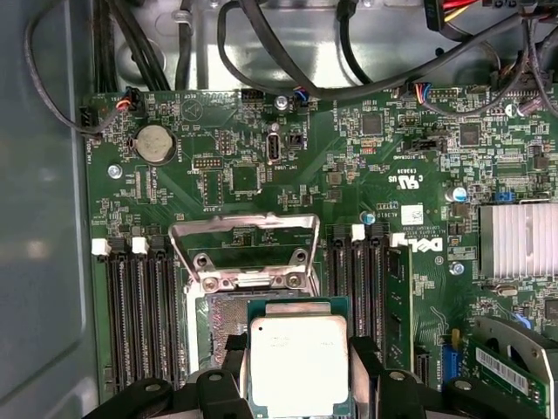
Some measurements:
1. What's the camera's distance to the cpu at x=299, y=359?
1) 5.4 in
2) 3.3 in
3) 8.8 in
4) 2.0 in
1) 5.4 in
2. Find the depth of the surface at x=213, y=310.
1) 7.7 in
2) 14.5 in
1) 7.7 in
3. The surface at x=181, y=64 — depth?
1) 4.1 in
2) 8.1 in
2) 8.1 in
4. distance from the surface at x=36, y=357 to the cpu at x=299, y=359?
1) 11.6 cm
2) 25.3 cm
1) 11.6 cm
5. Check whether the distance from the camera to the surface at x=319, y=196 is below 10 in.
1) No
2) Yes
2) Yes
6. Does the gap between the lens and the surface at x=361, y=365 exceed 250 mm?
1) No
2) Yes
1) No
